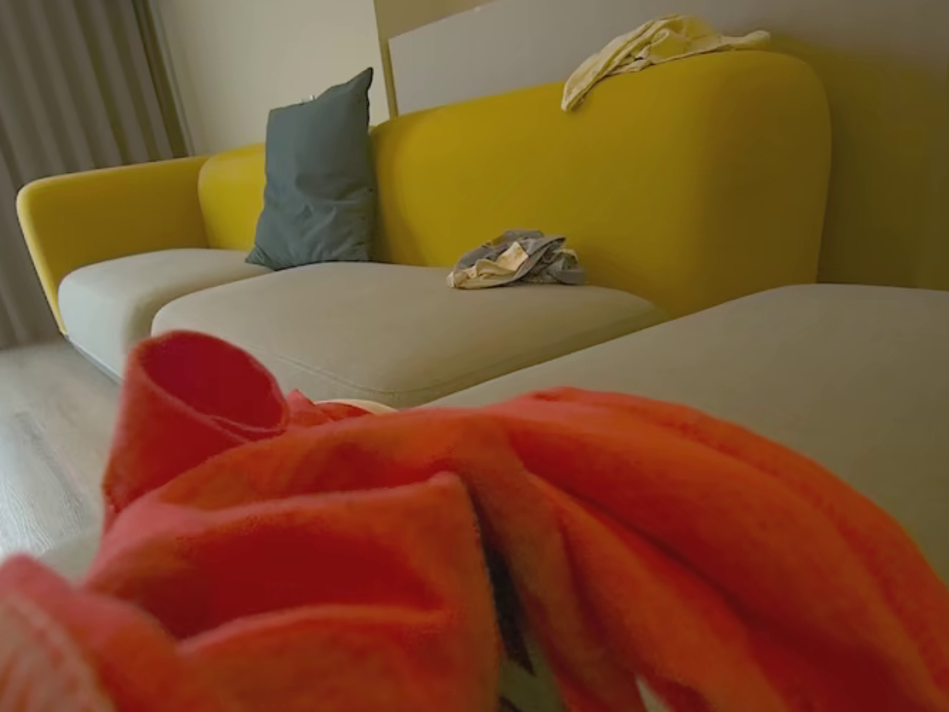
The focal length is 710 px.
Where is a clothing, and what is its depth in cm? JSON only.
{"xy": [532, 255], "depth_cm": 110.6}
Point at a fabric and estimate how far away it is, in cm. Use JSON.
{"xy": [0, 46], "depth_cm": 286.4}
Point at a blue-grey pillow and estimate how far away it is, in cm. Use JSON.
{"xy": [316, 223], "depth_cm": 169.1}
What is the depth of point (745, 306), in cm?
86.8
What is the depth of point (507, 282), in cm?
110.5
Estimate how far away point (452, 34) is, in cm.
161.0
